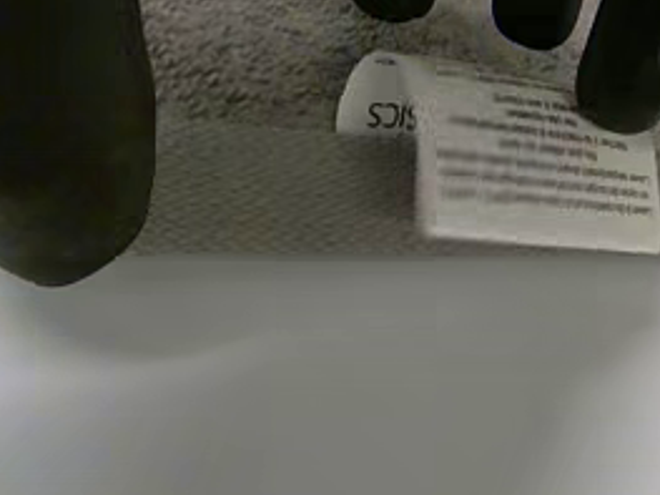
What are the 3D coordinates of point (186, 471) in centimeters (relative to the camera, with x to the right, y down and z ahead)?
(-1.6, 2.5, 11.6)

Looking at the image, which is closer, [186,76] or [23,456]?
[23,456]

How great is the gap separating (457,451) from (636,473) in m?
0.027

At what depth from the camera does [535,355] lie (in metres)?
0.141

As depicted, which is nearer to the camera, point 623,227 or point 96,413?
point 96,413

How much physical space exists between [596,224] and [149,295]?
0.070 meters

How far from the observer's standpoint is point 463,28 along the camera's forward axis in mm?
182

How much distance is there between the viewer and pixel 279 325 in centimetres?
13.0

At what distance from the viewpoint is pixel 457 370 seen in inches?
5.31

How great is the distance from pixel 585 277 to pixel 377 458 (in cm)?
5.0

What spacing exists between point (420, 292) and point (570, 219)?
29mm

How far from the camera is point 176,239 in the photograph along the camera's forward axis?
0.132 m

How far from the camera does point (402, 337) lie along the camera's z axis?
13.5cm

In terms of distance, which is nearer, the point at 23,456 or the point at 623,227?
the point at 23,456

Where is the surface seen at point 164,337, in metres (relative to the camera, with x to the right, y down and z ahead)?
(-0.020, 0.011, 0.124)

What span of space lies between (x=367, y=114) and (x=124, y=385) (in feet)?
0.192

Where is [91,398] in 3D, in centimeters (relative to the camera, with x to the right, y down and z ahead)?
(-2.7, 1.7, 11.7)

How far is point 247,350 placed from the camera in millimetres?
127

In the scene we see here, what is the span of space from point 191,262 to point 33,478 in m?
0.034

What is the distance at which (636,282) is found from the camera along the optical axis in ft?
0.512

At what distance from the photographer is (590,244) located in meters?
0.152
